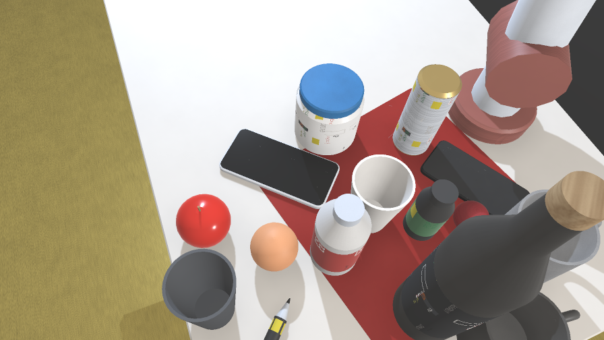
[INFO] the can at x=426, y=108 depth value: 50.9 cm
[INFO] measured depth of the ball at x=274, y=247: 46.7 cm
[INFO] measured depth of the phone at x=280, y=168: 57.1 cm
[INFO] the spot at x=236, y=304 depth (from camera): 48.7 cm
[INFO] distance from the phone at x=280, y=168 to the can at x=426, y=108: 20.3 cm
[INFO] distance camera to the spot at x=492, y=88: 54.0 cm
